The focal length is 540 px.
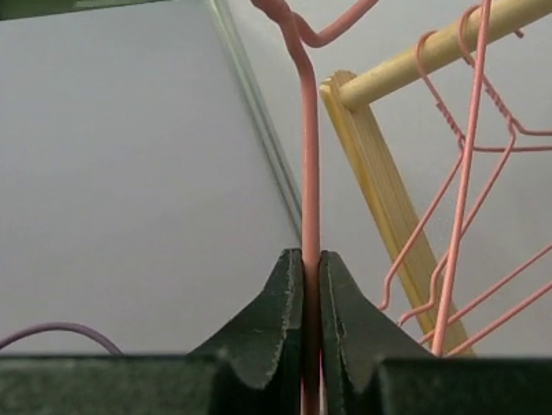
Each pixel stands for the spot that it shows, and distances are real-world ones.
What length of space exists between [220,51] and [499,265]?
0.700m

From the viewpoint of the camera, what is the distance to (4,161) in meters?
0.868

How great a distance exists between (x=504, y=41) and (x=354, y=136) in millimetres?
336

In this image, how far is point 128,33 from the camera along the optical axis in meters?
1.024

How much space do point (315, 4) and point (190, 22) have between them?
29.6 centimetres

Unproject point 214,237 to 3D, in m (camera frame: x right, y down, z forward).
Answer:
(-0.115, 0.056, 1.044)

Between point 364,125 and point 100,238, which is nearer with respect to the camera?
point 364,125

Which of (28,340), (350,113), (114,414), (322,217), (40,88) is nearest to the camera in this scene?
(114,414)

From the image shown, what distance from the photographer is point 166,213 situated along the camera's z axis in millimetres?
999

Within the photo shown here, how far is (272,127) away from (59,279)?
51.4cm

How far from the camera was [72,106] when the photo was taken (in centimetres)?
94.0

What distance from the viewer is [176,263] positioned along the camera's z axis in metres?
0.992

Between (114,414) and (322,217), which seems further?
(322,217)

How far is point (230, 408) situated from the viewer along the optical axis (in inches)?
1.66

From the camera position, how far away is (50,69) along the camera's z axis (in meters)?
0.932

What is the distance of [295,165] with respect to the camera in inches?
44.47

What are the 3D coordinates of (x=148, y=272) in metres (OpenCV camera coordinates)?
(-0.220, 0.114, 0.962)

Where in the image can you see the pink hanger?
(308, 161)
